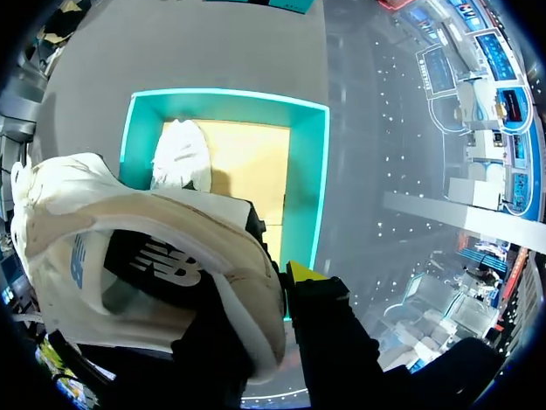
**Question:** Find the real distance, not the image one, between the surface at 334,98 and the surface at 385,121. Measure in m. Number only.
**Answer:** 0.190

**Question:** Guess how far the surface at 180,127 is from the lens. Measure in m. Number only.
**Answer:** 0.266

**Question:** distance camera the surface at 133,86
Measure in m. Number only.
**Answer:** 0.269

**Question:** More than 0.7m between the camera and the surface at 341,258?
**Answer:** no

